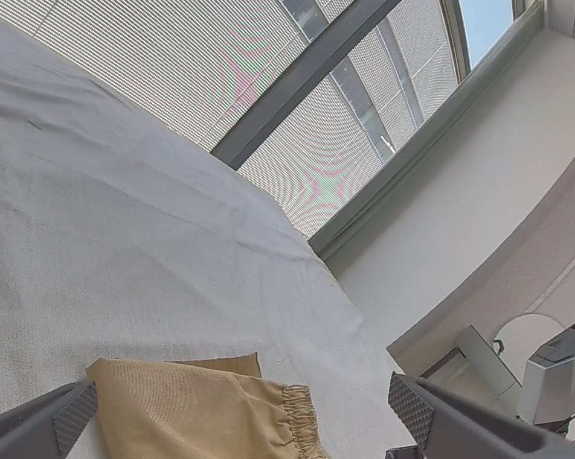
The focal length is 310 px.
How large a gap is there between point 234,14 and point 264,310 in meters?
1.171

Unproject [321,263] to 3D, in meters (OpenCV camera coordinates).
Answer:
(0.149, 0.149, 1.391)

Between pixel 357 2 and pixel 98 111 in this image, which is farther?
pixel 357 2

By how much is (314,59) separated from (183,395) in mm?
1497

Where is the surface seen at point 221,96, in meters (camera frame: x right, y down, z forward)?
(-0.288, -0.612, 1.346)

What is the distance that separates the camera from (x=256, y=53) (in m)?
1.290

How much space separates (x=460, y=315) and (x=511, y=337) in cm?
47.1

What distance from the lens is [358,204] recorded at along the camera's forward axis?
6.868 ft

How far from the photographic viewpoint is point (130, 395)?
0.194m

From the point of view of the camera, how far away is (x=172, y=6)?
94.3 cm

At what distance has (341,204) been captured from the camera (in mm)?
2238

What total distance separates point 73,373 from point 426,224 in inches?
83.86

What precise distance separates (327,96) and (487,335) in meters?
2.093

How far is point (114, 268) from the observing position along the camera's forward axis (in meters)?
0.321

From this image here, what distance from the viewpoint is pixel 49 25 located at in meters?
0.721

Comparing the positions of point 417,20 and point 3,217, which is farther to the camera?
point 417,20

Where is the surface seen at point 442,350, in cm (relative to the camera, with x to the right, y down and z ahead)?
(121.9, 92.1, 225.6)

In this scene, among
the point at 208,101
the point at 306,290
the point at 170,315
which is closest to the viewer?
the point at 170,315

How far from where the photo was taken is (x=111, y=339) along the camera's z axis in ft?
0.820

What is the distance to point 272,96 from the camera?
1436 mm

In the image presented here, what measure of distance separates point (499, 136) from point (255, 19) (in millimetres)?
1758

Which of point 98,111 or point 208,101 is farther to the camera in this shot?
point 208,101

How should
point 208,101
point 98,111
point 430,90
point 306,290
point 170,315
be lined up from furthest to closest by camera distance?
point 430,90
point 208,101
point 306,290
point 98,111
point 170,315
